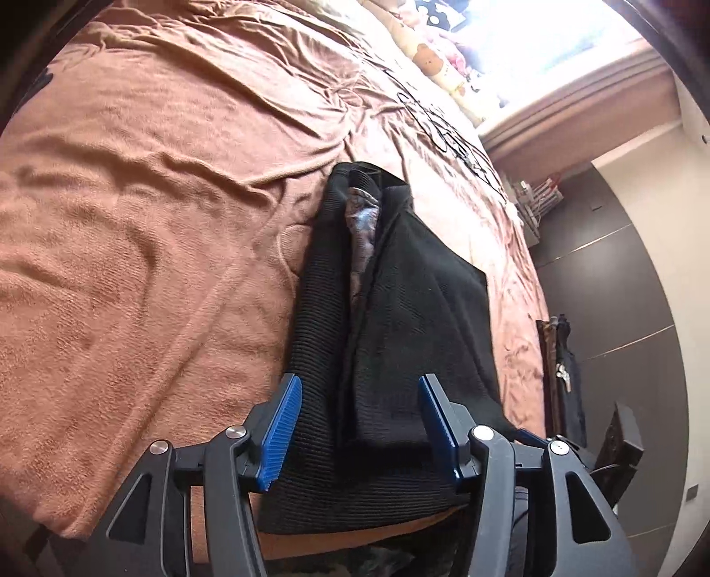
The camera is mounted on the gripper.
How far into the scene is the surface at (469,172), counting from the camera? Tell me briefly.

The depth of the surface at (469,172) is 61.4 cm.

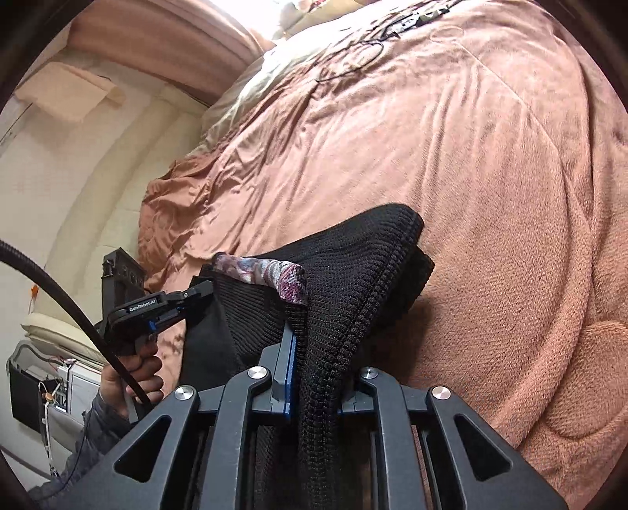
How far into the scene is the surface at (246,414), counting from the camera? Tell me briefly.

The depth of the surface at (246,414) is 6.0 cm.

